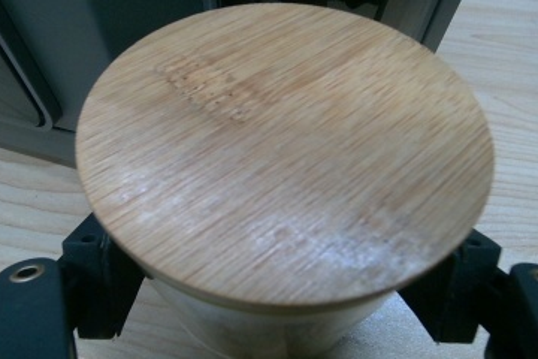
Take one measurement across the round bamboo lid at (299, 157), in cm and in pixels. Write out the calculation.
Real span: about 5.4 cm
Edges: (78, 157), (492, 157)
Span in pixels = 492 - 78 = 414 px
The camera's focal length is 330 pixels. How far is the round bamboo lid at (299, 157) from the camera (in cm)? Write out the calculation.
Distance from the camera = focal length * real span / span in pixels = 330 * 5.4 / 414 = 4.3 cm
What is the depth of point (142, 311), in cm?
12.2
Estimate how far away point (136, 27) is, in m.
0.082
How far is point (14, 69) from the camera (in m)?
0.094
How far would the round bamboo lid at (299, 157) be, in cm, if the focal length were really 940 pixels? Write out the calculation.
Distance from the camera = focal length * real span / span in pixels = 940 * 5.4 / 414 = 12.3 cm
